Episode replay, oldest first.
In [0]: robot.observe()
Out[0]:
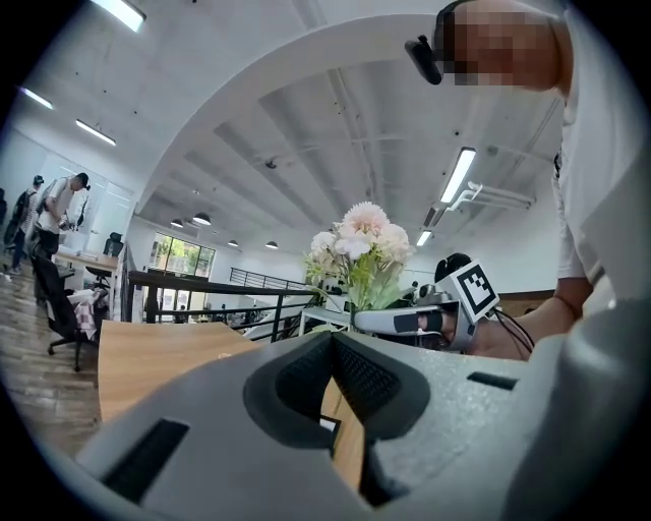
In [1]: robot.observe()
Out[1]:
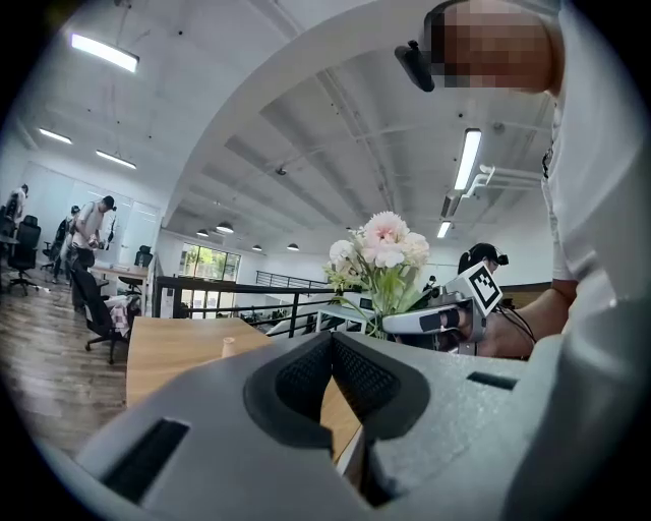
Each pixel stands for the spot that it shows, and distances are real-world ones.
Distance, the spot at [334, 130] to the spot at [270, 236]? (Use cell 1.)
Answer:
651cm.
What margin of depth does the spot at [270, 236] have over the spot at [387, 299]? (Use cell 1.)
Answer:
759cm.
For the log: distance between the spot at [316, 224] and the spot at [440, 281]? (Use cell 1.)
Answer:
551cm.
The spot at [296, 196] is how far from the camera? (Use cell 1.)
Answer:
457cm.
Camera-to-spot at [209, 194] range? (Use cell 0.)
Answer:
445cm.
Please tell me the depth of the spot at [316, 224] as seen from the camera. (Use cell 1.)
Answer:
678cm.
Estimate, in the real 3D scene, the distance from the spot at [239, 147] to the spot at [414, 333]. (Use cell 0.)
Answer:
412cm.
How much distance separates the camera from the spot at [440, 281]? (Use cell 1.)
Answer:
476cm.
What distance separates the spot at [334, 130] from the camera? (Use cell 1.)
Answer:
218cm.
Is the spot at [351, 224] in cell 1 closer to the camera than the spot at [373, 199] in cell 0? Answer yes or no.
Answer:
No.
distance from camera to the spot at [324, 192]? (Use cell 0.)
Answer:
390cm.
